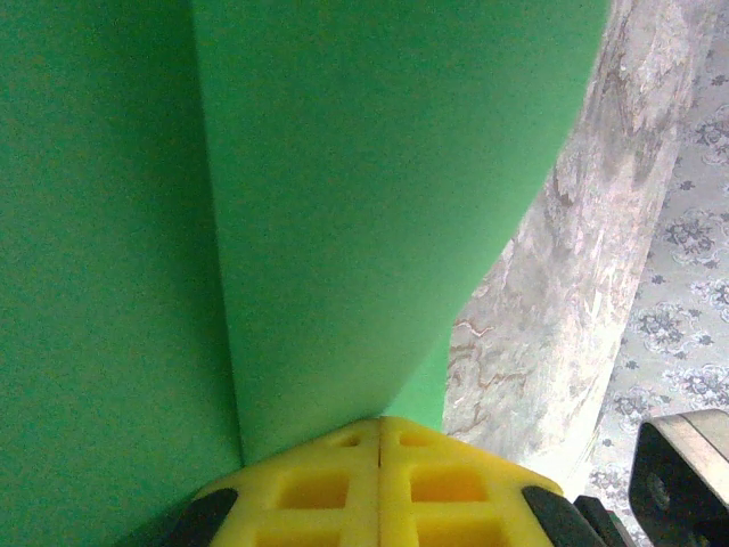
[request] Give the depth of the green paper at x=341, y=205 relative to the camera. (Unit: centimetres) A rough figure will do.
[reply] 6 centimetres
[request] In terms of depth, which comes first from the camera: the spot at x=435, y=402 or the spot at x=42, y=353?
[reply] the spot at x=42, y=353
[request] Which lies at a shorter distance from the camera: the spot at x=259, y=353 or the spot at x=457, y=253?
[reply] the spot at x=259, y=353
